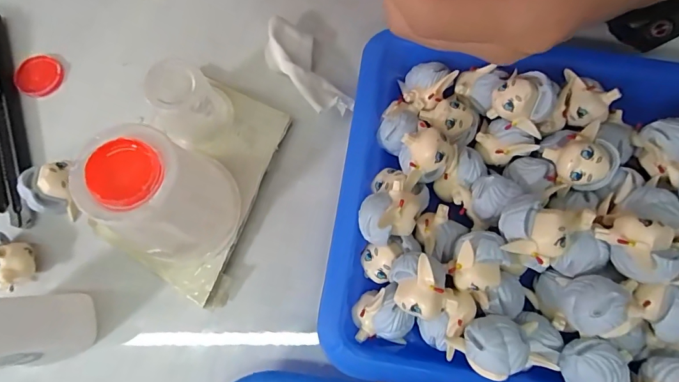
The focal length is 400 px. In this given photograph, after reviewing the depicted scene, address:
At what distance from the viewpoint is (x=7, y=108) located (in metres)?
0.223

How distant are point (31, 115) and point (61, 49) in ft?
0.149

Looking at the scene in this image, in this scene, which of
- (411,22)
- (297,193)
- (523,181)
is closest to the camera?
(411,22)

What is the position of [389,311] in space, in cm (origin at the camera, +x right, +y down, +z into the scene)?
(2.2, 5.3, 17.5)

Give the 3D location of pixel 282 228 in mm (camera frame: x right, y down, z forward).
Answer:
(-30, 20, 213)

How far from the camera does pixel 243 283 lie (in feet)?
0.673

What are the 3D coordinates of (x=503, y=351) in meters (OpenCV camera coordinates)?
(0.063, 0.062, 0.155)

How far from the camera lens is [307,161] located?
0.221 m

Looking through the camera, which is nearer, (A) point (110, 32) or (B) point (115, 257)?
(B) point (115, 257)

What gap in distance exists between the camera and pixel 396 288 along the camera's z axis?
0.570 feet

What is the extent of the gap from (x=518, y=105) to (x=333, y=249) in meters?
0.109

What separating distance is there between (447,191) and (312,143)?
77mm

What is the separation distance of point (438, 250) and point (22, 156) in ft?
0.741

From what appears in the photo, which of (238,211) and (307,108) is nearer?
(238,211)

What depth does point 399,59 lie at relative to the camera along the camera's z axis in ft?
0.713

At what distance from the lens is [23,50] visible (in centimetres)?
24.2

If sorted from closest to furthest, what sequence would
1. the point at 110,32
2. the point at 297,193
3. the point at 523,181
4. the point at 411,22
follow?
the point at 411,22, the point at 523,181, the point at 297,193, the point at 110,32

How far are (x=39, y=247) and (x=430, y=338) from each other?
200 millimetres

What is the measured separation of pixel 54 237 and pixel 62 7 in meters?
0.147

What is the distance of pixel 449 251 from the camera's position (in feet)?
0.599

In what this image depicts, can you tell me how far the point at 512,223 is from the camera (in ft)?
0.539

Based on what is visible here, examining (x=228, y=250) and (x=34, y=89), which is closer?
(x=228, y=250)

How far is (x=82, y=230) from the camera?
0.694 ft
